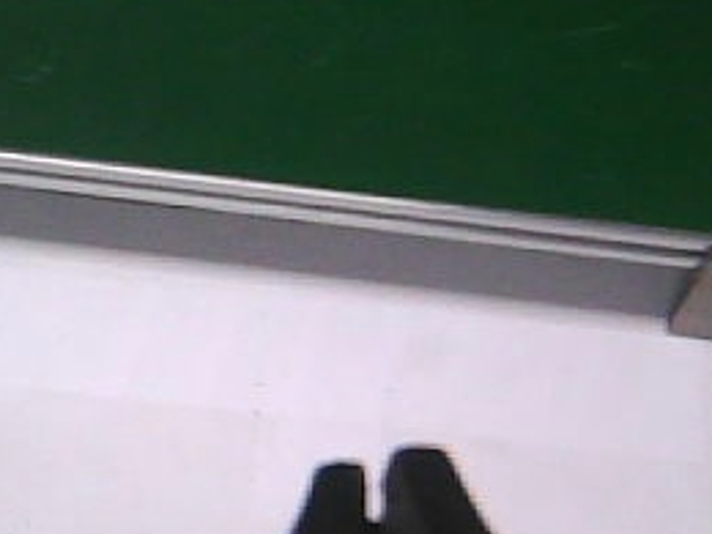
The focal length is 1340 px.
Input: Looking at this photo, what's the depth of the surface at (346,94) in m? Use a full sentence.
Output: Measured from the camera, the surface at (346,94) is 0.278 meters away.
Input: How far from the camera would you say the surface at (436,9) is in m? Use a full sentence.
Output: The camera sees the surface at (436,9) at a depth of 0.282 meters.
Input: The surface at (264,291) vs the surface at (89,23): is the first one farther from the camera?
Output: yes
